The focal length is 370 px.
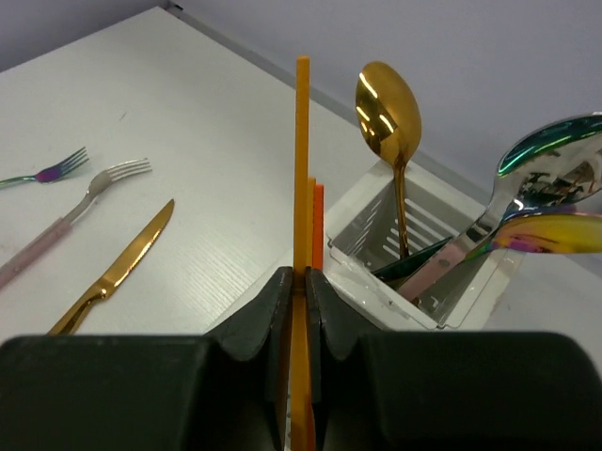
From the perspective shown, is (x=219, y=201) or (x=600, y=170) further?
(x=219, y=201)

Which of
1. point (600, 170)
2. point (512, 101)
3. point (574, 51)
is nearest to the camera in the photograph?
point (600, 170)

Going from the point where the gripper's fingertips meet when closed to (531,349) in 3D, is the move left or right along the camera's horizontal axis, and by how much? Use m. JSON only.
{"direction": "right", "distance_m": 0.021}

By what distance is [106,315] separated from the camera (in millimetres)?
316

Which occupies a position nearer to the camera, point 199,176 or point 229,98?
point 199,176

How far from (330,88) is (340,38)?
0.233 ft

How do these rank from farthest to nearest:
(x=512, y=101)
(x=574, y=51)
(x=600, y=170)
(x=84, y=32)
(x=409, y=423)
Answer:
(x=84, y=32) → (x=512, y=101) → (x=574, y=51) → (x=600, y=170) → (x=409, y=423)

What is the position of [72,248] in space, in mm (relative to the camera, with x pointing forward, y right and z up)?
(350, -214, -23)

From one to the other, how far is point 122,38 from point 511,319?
0.620 metres

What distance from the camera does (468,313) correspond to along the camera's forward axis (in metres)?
0.194

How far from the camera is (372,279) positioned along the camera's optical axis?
0.200 m

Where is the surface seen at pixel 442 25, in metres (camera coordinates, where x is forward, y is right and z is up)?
(0.350, 0.138, 0.190)

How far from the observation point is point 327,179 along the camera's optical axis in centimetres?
41.0

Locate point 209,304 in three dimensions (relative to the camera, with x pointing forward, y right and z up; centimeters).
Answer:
(32.5, -7.7, -7.1)

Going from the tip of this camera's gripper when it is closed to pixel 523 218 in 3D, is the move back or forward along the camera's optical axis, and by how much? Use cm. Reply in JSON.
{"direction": "forward", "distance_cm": 3.5}

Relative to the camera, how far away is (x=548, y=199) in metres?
0.172

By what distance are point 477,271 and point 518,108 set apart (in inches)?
8.77

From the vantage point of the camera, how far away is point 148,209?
0.379 m

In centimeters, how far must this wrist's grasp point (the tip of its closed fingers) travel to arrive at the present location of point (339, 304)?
5.0

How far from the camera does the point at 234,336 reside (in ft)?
0.256

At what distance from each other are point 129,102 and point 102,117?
0.039 m

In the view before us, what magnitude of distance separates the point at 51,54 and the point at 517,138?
0.612 m

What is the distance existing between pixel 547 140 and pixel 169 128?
398 millimetres

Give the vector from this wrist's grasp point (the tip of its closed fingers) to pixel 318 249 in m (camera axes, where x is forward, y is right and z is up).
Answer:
(0.042, 0.011, 0.008)

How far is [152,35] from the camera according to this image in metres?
0.555

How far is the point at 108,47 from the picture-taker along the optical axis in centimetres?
53.4

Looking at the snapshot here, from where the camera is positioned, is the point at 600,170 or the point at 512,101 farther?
the point at 512,101
